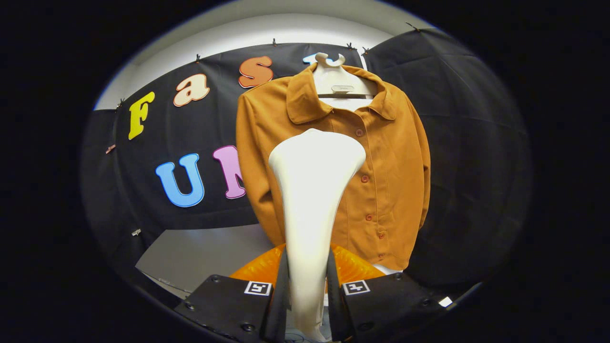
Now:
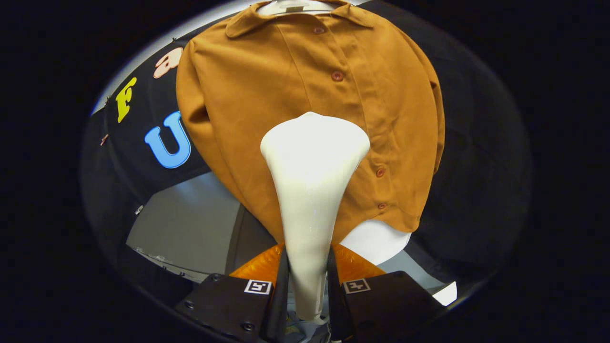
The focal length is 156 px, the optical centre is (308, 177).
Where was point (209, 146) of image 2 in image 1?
[272, 220]
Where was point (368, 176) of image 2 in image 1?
[374, 239]
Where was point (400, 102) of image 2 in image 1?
[399, 190]
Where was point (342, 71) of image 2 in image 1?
[368, 174]
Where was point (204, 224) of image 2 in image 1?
hidden
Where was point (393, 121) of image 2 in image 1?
[393, 204]
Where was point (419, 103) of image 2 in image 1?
[412, 187]
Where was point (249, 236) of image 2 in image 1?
hidden
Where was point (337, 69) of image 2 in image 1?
[365, 173]
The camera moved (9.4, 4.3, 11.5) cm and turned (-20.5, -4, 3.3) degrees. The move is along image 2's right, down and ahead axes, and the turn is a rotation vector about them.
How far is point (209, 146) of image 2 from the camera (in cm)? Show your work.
Match in image 1: (272, 220)
Lens distortion: too large to triangulate
Depth ≈ 18.8 cm
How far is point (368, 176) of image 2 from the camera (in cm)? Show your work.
Match in image 1: (374, 239)
Lens distortion: too large to triangulate
Depth ≈ 24.0 cm
